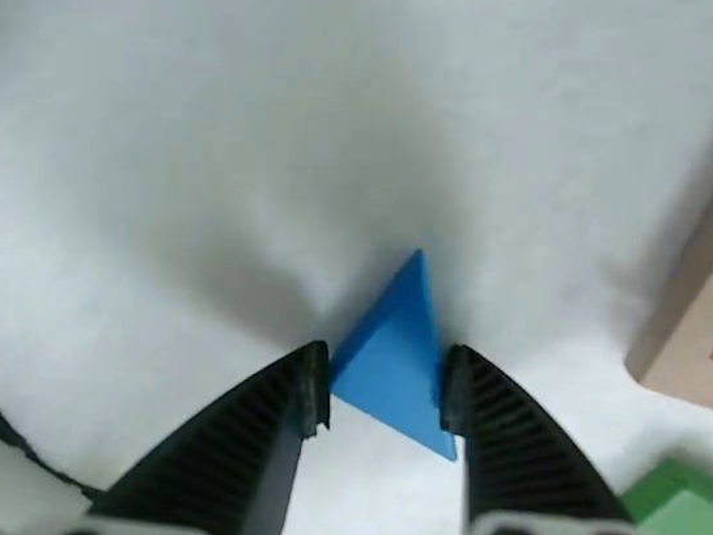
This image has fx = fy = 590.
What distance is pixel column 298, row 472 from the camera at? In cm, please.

Approx. 13.8 centimeters

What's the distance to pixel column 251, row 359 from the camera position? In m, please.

Approx. 0.125 meters

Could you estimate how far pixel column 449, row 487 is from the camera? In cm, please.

Approx. 13.8 centimeters

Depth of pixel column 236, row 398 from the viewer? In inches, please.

Approx. 4.1 inches

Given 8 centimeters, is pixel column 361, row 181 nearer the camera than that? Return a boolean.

False

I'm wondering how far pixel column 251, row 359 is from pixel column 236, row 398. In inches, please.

Approx. 0.8 inches

